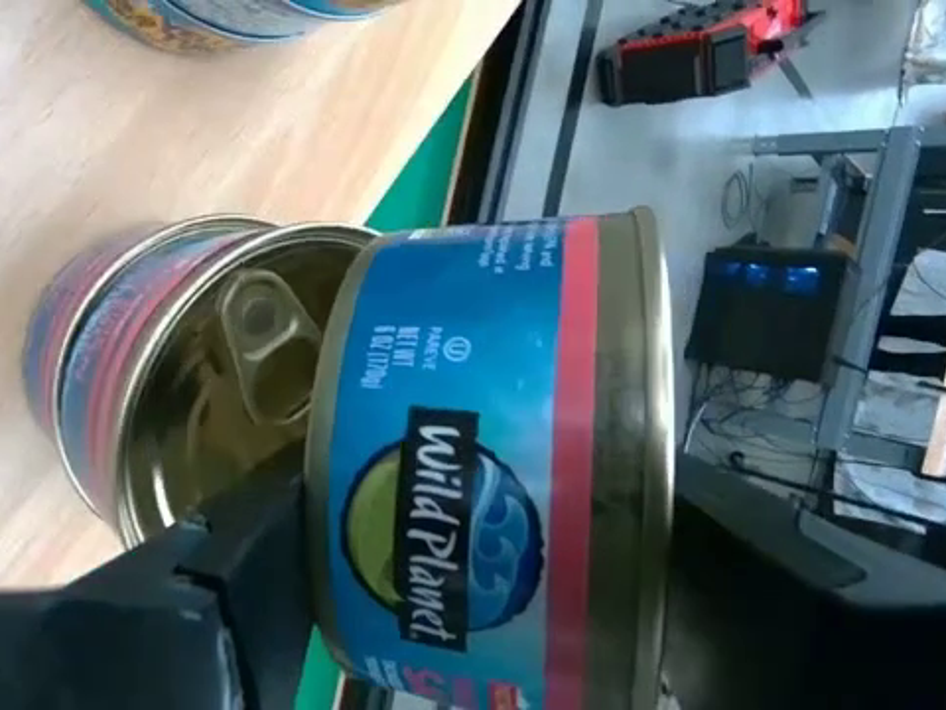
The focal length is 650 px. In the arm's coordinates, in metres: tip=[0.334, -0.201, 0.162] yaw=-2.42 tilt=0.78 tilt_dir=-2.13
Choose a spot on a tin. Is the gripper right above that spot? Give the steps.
Tin: at (489, 462)
Going straight down, the gripper lands at: (164, 369)
Offset right in the picture ≈ -0.018 m (measured parallel to the ground, though from here the point appears right of the landing spot)
Offset up in the picture ≈ 0.009 m (measured parallel to the ground, though from here the point appears below the landing spot)
Picture right, in the arm's axes = (cos(yaw), sin(yaw)) = (cos(-2.42), sin(-2.42)) = (-0.751, -0.661)
Picture up, in the arm's axes = (-sin(yaw), cos(yaw)) = (0.661, -0.751)
Move = offset right × picture right + offset up × picture up = -0.018 × (-0.751, -0.661) + 0.009 × (0.661, -0.751) = (0.019, 0.005) m
New position = tip + move = (0.334, -0.201) + (0.019, 0.005) = (0.353, -0.196) m
Length of the move = √(0.019² + 0.005²) = 0.01965 m
Lined up (within 0.02 m)? 0.01965 < 0.02, so yes
